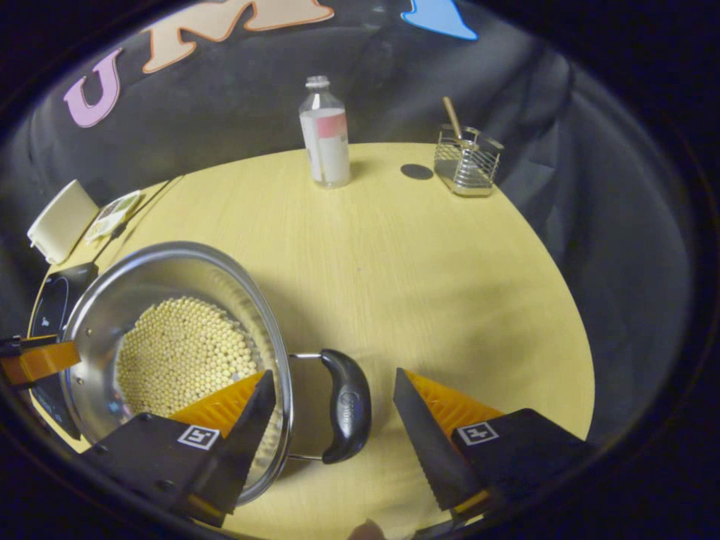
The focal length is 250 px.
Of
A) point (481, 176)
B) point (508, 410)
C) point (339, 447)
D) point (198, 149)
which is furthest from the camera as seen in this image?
point (198, 149)

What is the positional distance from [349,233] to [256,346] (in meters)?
0.174

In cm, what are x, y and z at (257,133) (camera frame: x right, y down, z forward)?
(-19.9, -32.2, 38.5)

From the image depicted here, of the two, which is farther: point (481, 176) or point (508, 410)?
point (481, 176)

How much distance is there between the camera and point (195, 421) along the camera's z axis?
0.065 metres

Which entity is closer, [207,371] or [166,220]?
[207,371]

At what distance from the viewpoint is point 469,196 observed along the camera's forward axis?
33.3cm

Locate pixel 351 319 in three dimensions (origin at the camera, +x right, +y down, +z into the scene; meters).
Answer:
(-0.007, 0.052, 0.215)

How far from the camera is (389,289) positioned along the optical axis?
0.234m

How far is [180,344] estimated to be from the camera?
7.25 inches

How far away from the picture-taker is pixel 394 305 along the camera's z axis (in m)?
0.224

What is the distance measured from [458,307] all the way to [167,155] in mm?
643

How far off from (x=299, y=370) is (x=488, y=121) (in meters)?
0.640

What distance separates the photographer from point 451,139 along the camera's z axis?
30.3 cm

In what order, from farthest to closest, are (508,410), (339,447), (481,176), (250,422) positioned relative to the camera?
(481,176) → (508,410) → (339,447) → (250,422)

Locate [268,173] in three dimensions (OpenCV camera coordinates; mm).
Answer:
(-158, -198, 377)

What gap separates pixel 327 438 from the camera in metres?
0.146

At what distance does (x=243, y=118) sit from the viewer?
0.344 meters

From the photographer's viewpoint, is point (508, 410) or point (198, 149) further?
point (198, 149)

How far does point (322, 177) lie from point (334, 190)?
2.8 cm

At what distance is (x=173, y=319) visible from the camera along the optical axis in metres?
0.199

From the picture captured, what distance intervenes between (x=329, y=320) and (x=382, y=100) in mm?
463

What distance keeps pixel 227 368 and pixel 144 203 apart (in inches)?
19.40
